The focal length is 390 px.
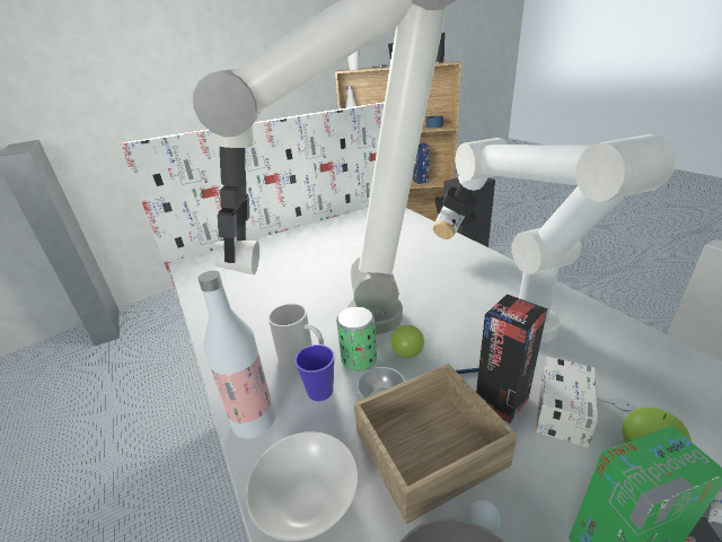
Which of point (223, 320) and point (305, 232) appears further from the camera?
point (305, 232)

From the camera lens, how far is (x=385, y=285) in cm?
82.2

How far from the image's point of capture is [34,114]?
191.0 centimetres

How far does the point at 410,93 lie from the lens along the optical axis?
656 mm

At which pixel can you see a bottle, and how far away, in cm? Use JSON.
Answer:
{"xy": [235, 363], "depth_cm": 58.1}

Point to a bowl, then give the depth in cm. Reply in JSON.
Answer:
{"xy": [301, 486], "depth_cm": 58.1}

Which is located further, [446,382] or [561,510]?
[446,382]

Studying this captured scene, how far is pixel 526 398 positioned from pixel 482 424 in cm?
11.4

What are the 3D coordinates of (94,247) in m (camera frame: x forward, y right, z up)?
(2.273, -1.557, 0.135)

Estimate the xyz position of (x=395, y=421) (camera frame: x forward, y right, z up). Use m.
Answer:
(0.669, 0.059, -0.259)

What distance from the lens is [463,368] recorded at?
76.8 cm

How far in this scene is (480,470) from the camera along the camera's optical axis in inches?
21.72

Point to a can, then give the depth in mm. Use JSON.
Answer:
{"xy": [357, 338], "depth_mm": 736}

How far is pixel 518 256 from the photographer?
77.1 cm

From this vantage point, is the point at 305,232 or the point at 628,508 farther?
the point at 305,232

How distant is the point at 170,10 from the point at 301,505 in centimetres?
255.9

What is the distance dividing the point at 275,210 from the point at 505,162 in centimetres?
83.7

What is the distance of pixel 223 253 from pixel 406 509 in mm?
556

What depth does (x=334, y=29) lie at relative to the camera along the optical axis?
60.4cm

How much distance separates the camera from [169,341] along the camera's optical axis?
216.0 centimetres

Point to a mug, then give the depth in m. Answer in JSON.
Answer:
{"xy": [291, 333], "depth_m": 0.751}
